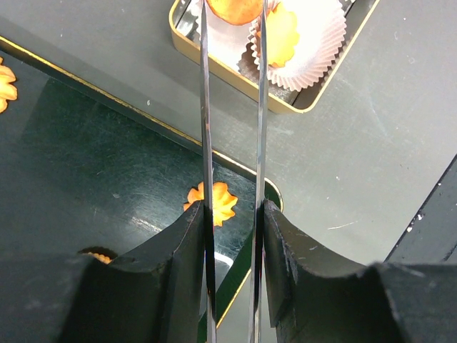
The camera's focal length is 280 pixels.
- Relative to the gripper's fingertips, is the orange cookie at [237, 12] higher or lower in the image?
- Higher.
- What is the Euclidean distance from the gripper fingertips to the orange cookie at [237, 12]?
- 12.3 centimetres.
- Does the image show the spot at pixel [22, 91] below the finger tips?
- No.
